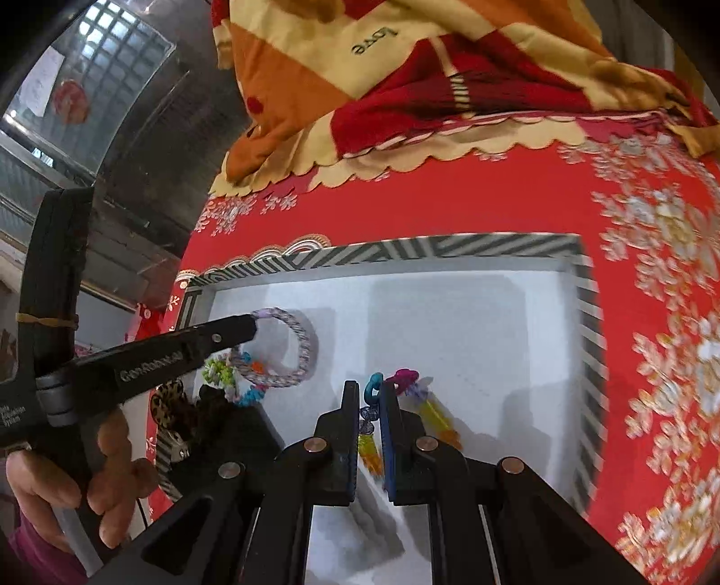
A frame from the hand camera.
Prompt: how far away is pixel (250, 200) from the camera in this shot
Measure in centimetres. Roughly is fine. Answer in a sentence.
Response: It's about 32 centimetres away.

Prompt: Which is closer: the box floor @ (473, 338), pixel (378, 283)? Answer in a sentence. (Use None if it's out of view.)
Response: I'd say the box floor @ (473, 338).

